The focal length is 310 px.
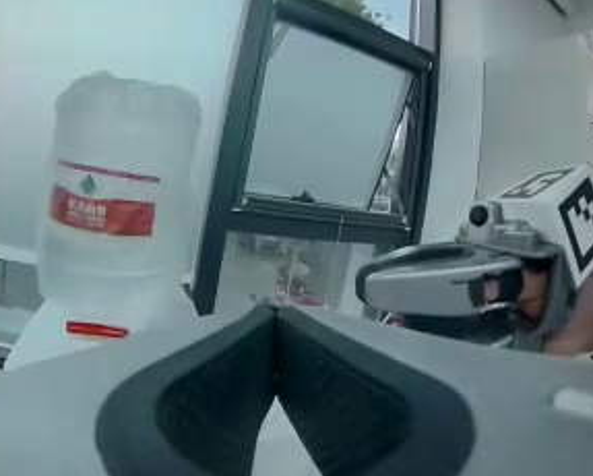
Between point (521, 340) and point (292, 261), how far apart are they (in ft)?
4.06

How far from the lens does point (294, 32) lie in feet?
3.46

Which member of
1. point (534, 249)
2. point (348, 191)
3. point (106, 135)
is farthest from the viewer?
point (348, 191)

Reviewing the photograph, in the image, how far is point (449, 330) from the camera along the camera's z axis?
0.22m

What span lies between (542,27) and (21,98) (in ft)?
8.65

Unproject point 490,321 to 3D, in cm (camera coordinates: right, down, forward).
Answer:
(14.2, 6.7, 21.8)

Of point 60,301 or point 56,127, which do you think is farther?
point 60,301

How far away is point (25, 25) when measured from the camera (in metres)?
0.66

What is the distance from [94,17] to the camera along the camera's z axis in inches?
29.37

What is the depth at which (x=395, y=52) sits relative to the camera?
3.911 ft

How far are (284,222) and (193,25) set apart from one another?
795mm

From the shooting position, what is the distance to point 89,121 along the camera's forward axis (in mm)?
404

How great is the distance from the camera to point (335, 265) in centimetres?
155.6

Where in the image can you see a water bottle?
[118, 189]

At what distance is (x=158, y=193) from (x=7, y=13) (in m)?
0.99

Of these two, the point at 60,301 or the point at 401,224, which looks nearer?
the point at 60,301

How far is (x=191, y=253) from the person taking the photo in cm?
105.3

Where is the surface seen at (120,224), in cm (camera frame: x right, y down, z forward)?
(-27.0, -1.1, 44.5)
